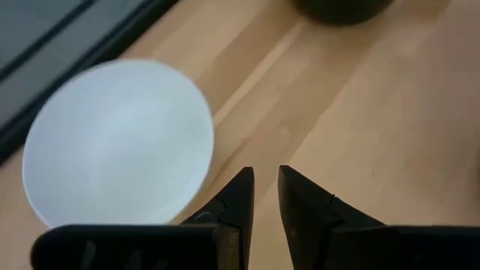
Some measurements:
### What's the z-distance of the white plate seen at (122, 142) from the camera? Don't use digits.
Twenty-six centimetres

